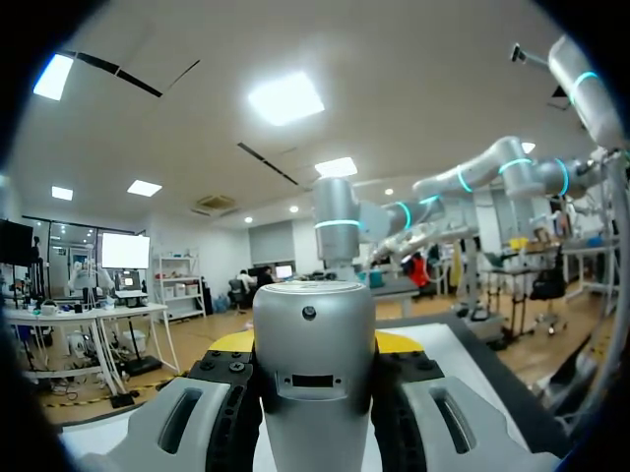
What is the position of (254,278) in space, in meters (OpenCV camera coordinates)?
(-1.864, 1.016, 5.702)

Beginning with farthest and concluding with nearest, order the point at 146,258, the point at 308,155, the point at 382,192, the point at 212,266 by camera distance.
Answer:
the point at 212,266
the point at 382,192
the point at 308,155
the point at 146,258

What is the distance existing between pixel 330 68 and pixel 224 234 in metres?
5.31

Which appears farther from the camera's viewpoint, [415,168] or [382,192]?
[382,192]

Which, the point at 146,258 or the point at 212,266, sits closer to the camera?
the point at 146,258

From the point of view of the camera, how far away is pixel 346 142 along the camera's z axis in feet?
8.56

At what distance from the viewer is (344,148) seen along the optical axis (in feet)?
9.13

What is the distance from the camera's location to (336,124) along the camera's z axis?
2.22 m

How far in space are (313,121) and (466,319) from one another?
274.6 centimetres

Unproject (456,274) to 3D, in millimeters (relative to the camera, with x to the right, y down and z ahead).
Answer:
(2818, 654, 3617)

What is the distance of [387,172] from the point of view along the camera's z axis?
11.889 ft

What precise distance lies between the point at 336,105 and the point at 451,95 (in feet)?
4.43

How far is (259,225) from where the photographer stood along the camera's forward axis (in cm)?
590.3

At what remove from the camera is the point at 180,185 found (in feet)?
9.76

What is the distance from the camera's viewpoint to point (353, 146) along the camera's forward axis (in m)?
2.73

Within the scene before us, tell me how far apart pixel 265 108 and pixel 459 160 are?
3.40 meters

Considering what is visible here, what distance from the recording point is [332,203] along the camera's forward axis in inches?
17.37
